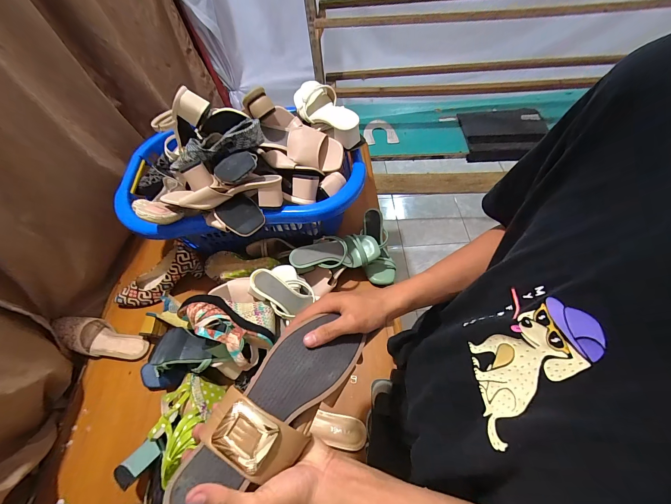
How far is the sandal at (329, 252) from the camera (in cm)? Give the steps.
Edge pixels: (289, 255), (381, 249)
Real span ≈ 23.2 cm
Apparent span = √((381 - 289)² + (255 - 249)²) = 92 px
Focal length ≈ 290 px
Depth = focal length · real span / apparent span = 290 · 23.2 / 92 = 73.1 cm
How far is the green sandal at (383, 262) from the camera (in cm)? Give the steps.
Edge pixels: (367, 210), (388, 285)
Real span ≈ 21.4 cm
Apparent span = √((388 - 367)² + (285 - 210)²) = 78 px
Depth = focal length · real span / apparent span = 290 · 21.4 / 78 = 79.6 cm
